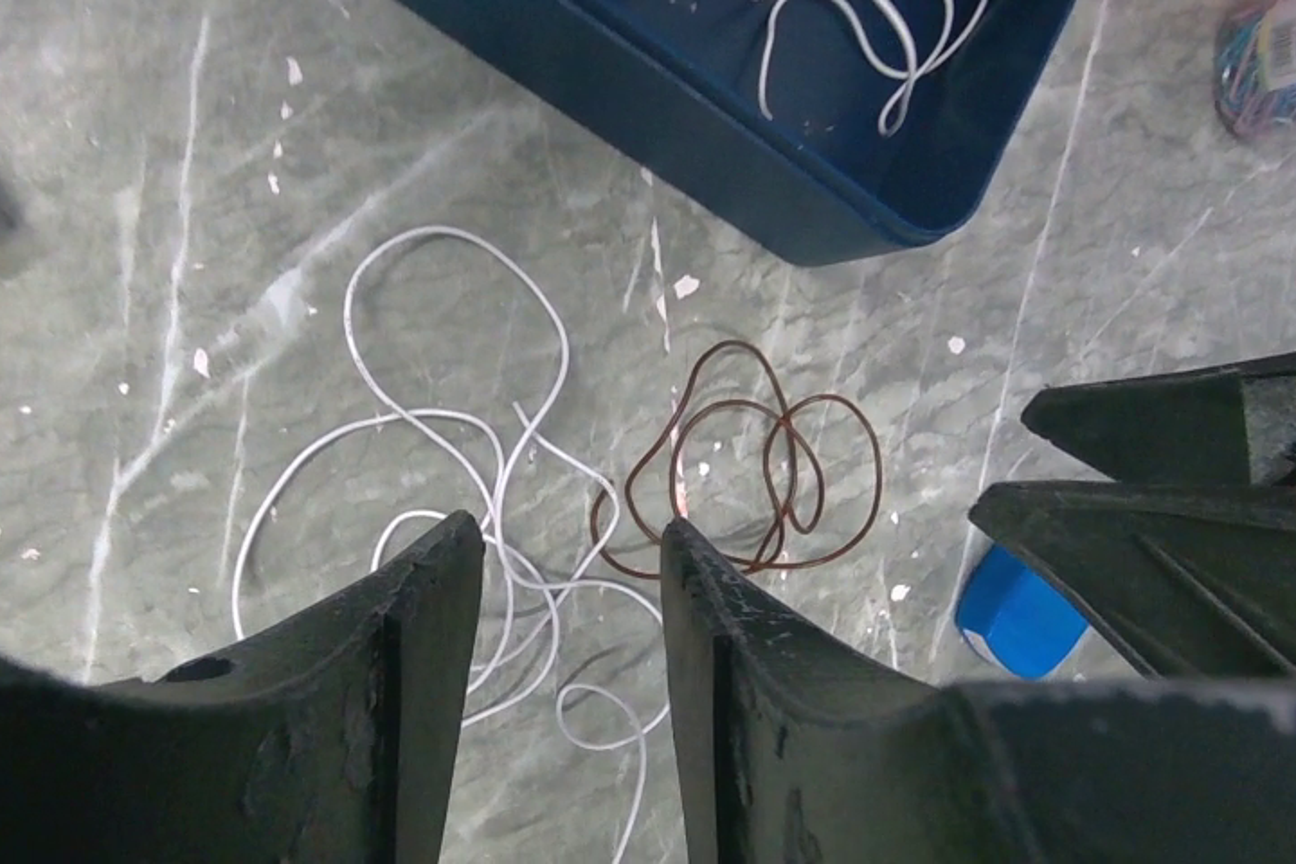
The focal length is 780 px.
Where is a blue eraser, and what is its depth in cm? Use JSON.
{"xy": [1019, 620], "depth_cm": 28.4}
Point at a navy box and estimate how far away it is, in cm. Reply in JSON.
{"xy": [839, 193], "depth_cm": 20.4}
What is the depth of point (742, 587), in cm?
10.5
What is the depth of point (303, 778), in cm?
5.8
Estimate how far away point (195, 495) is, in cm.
21.1
